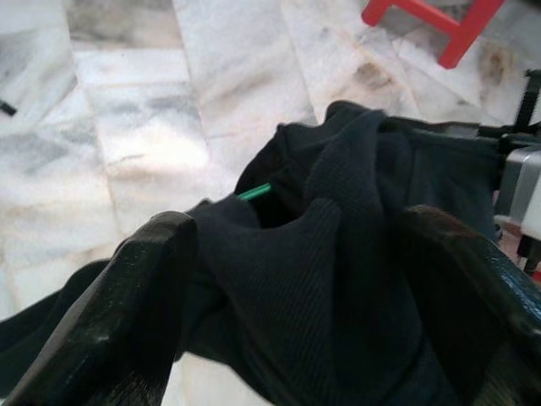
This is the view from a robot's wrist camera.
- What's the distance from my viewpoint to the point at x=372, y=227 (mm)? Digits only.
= 96
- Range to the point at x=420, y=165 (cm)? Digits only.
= 13.3
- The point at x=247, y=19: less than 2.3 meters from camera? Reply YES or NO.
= YES.
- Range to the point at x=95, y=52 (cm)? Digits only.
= 91.0
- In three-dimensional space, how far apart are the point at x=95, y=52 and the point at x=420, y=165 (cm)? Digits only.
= 102.1
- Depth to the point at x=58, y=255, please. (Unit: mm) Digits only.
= 774
